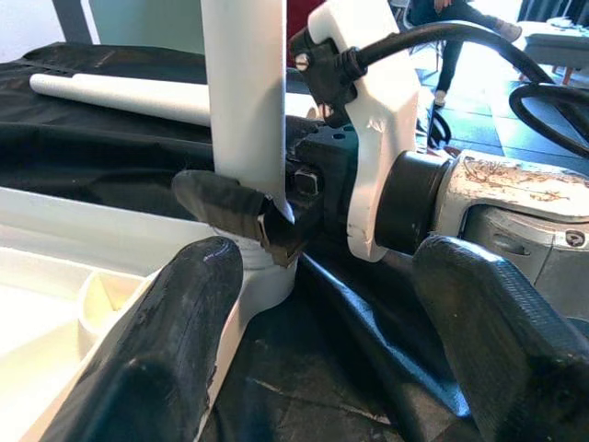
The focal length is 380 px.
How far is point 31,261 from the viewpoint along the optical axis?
0.207 metres

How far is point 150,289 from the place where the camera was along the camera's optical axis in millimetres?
72

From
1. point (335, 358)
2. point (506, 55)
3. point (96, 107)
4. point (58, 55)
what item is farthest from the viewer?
point (58, 55)

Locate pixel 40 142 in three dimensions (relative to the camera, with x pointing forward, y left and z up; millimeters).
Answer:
(321, 223, 68)

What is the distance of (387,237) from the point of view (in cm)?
16.7

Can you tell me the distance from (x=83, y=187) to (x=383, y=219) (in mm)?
265

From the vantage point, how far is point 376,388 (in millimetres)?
184

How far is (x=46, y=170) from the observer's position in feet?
1.063

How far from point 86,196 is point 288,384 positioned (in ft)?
0.755

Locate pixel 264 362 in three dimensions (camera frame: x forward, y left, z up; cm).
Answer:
(19.8, 1.8, -7.5)

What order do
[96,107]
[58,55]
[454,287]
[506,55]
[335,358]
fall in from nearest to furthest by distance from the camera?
[454,287]
[506,55]
[335,358]
[96,107]
[58,55]

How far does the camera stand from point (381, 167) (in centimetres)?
15.6

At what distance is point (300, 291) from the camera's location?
237 mm

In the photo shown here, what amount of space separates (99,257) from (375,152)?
0.630ft

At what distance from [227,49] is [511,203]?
124 mm

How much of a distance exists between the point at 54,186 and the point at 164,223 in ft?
0.526

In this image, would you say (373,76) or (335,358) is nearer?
(373,76)

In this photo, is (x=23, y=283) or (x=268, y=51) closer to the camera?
(x=268, y=51)

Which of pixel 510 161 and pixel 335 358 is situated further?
pixel 335 358

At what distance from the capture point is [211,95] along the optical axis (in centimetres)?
16.4

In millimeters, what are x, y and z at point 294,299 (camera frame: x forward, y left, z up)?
(233, 2, -49)

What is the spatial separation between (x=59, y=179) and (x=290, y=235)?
25.4 cm

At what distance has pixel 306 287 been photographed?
23.6 centimetres
